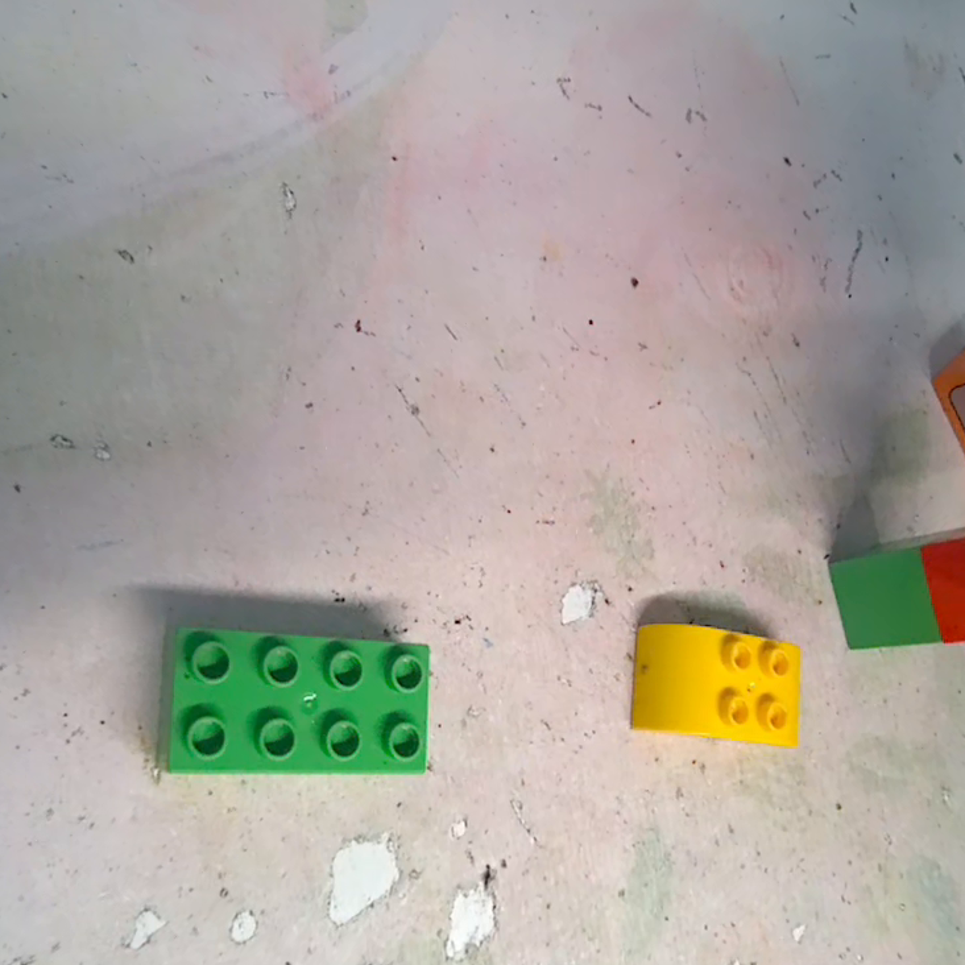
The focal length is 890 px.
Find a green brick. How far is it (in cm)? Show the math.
Pixel: (281, 701)
Opposite edges: (171, 700), (427, 706)
Span in pixels = sqrt((427 - 171)**2 + (706 - 700)**2) = 256 px
Actual span ~ 6.1 cm
Depth = focal length * actual span / span in pixels = 890 * 6.1 / 256 = 21.2 cm
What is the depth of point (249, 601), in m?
0.230
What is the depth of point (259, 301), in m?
0.237
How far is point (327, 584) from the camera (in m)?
0.240
